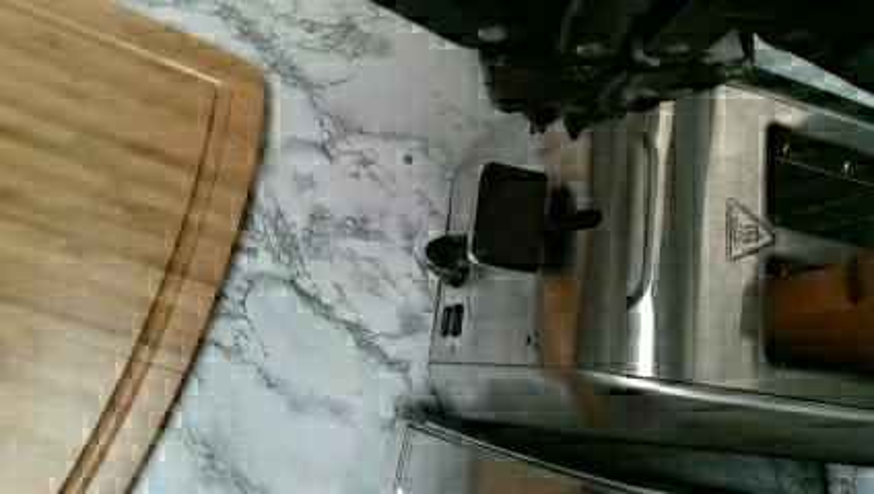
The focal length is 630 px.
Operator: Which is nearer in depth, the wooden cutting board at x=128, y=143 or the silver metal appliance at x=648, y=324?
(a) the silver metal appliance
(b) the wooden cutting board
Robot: a
